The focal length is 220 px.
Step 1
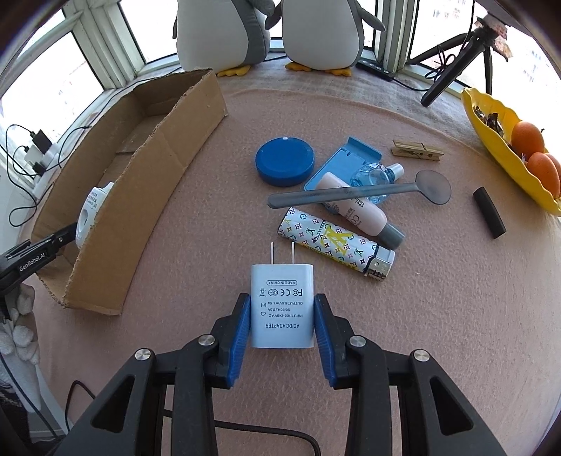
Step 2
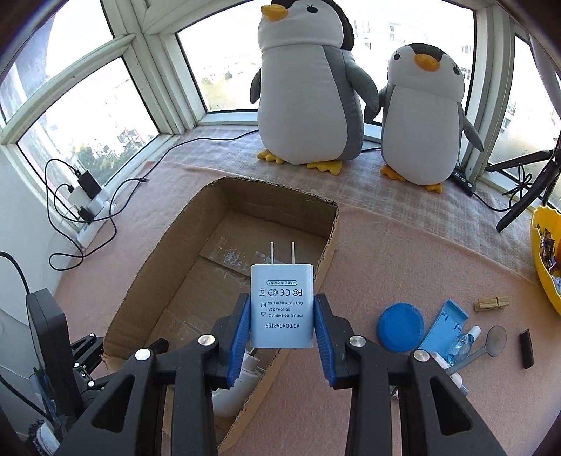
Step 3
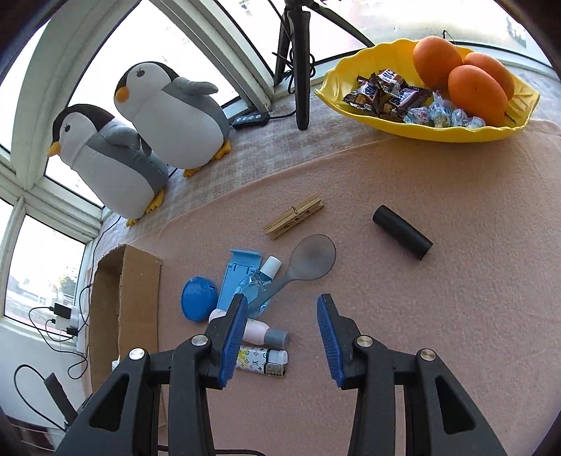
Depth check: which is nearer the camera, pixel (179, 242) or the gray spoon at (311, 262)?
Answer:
The gray spoon at (311, 262).
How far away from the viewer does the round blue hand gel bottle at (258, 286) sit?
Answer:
18 centimeters.
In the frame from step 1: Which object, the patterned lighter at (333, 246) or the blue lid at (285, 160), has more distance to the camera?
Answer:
The blue lid.
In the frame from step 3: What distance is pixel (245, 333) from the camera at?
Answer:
16 centimeters.
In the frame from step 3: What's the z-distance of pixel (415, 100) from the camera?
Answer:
16 centimeters.
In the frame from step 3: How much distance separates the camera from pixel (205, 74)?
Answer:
27 centimeters.
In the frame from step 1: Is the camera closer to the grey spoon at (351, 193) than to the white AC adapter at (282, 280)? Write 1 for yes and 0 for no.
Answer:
0
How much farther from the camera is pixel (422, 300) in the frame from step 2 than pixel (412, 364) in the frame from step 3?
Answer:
13 centimeters.
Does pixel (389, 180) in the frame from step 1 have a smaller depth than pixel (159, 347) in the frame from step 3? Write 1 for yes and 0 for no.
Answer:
1
